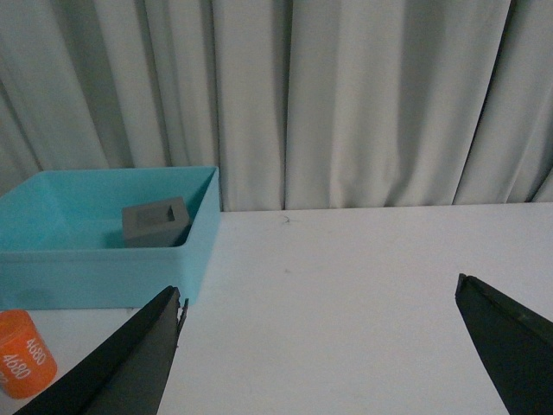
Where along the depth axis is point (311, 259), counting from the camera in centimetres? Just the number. 53
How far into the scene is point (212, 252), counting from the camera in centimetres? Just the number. 55
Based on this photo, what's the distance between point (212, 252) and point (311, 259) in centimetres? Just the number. 16
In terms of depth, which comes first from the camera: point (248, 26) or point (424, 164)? point (248, 26)
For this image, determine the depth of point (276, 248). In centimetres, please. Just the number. 56
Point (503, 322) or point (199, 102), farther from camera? point (199, 102)
